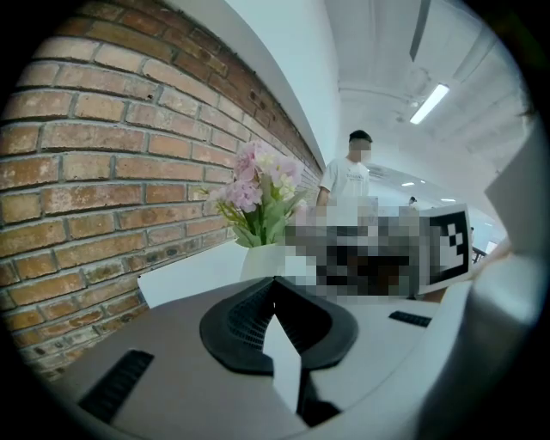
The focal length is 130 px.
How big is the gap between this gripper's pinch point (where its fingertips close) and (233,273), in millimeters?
318

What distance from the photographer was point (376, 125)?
7.657 feet

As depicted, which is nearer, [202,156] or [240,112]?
[202,156]

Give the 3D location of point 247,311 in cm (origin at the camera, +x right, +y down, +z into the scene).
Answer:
(-1.6, 6.1, 7.1)

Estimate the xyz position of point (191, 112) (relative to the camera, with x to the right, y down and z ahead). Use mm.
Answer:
(-215, -276, 252)

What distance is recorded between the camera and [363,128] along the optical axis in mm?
2512

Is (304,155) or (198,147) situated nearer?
(198,147)

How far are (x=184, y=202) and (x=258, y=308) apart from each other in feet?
1.19

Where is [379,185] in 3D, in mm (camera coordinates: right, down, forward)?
(3677, -1090, 3669)

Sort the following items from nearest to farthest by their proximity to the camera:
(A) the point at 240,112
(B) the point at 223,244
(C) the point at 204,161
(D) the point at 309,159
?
(C) the point at 204,161 → (A) the point at 240,112 → (B) the point at 223,244 → (D) the point at 309,159

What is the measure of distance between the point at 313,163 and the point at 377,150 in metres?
2.64

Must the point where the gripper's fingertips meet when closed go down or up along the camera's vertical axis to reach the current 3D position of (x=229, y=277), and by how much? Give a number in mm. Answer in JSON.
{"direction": "down", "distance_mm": 127}

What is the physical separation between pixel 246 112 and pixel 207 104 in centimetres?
17.4

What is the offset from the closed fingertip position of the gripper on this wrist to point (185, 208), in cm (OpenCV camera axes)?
(-26.4, -7.8, 22.7)

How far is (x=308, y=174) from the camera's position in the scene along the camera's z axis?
1.46 meters

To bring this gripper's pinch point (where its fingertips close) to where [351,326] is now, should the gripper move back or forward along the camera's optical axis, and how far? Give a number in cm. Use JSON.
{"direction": "back", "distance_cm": 6.5}

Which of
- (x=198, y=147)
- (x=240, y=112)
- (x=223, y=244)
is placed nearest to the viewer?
(x=198, y=147)

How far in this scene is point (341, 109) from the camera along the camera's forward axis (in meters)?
2.08

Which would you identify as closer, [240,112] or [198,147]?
[198,147]

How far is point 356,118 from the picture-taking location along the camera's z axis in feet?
8.03

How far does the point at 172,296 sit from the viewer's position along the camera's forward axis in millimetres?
234

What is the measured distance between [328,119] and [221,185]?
139.2cm

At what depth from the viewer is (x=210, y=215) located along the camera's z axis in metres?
0.43

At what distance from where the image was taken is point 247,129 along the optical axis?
452 mm

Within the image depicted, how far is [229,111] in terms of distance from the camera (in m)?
0.35

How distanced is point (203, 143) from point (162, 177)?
0.15 metres

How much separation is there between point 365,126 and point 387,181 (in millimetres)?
2191
